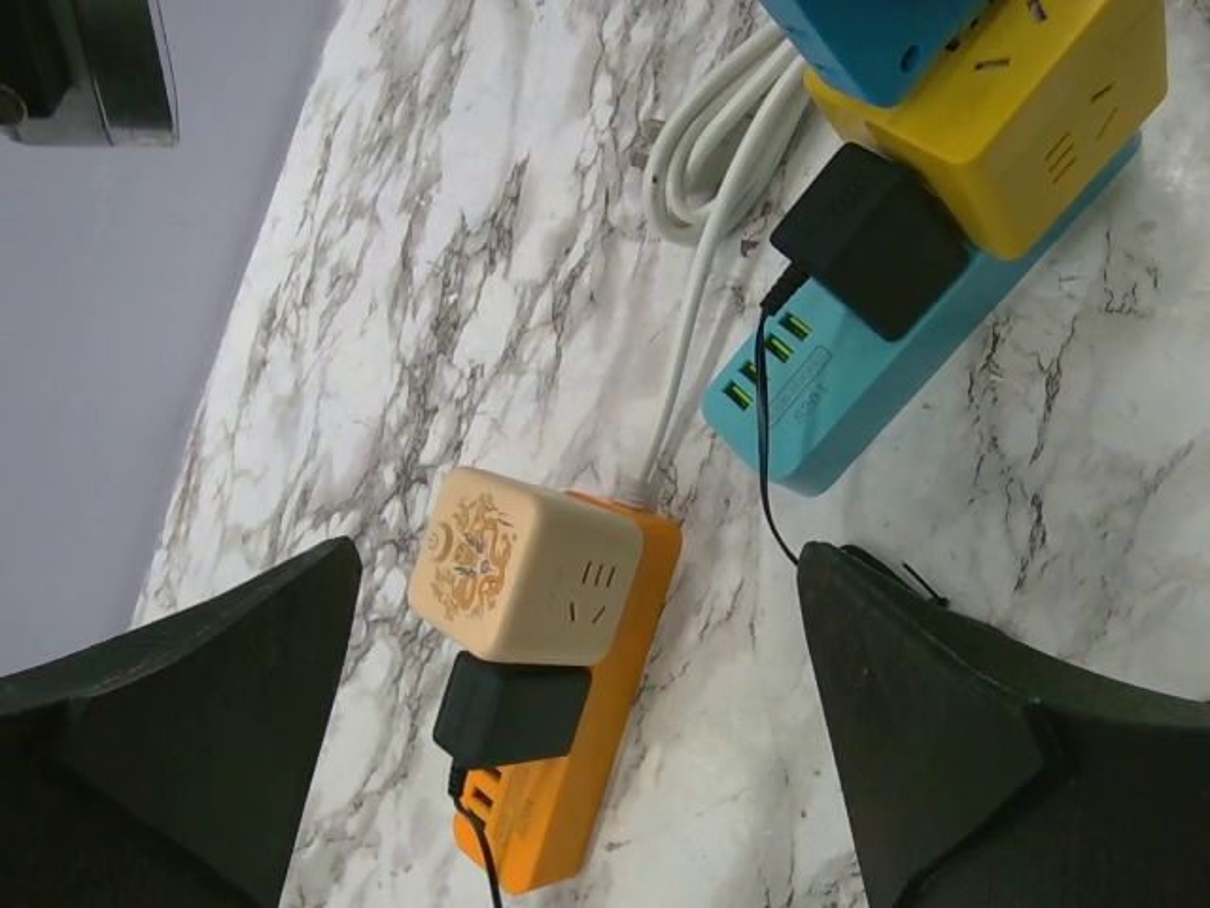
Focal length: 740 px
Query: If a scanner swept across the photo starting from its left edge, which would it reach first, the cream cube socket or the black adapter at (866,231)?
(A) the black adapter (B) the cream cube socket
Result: (B)
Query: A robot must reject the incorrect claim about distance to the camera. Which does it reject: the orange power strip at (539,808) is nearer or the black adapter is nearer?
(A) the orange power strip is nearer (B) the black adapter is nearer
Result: (A)
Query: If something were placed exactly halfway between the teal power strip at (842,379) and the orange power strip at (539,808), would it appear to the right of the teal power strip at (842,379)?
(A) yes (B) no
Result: (B)
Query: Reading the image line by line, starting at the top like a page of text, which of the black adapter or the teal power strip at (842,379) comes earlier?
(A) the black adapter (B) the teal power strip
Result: (A)
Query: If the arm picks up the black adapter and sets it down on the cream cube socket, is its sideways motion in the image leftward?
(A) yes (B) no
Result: (A)
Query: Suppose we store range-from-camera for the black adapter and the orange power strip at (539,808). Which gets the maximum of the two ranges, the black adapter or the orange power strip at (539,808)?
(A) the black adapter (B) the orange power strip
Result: (B)
